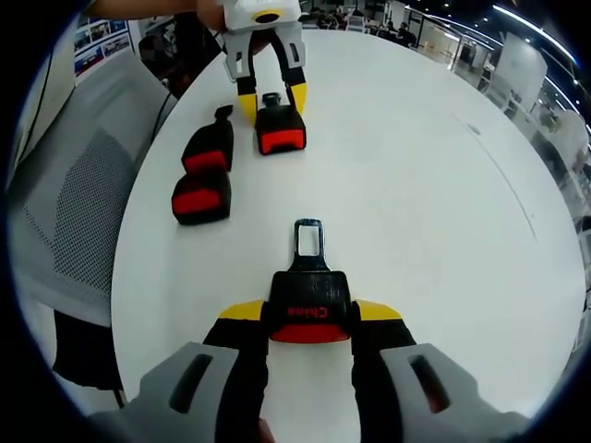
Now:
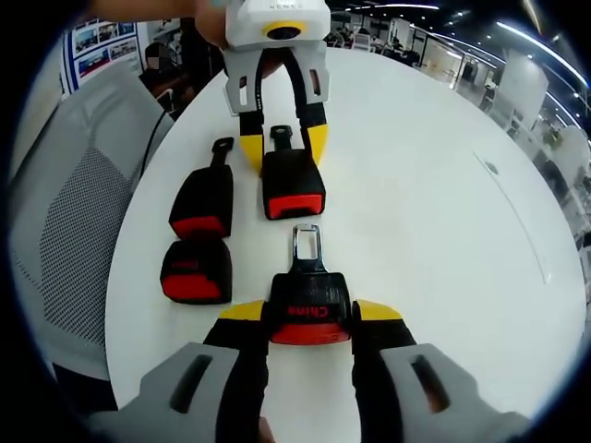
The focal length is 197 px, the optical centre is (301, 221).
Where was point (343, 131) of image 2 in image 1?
[329, 96]
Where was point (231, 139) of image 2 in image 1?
[230, 106]
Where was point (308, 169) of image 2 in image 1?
[293, 116]
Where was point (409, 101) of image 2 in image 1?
[397, 75]
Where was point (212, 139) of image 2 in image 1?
[214, 107]
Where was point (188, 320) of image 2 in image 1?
[191, 238]
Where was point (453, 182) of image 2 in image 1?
[433, 138]
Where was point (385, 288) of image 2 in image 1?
[361, 208]
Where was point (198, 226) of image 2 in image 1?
[205, 161]
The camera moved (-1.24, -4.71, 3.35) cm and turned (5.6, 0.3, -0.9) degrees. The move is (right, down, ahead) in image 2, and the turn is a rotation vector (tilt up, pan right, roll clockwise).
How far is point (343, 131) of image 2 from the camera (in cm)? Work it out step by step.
Same point in image 1: (329, 96)
Lens distortion: too large to triangulate
Depth by eye ≈ 26.7 cm
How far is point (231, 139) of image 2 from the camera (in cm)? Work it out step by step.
Same point in image 1: (230, 106)
Lens distortion: too large to triangulate
Depth by eye ≈ 23.7 cm
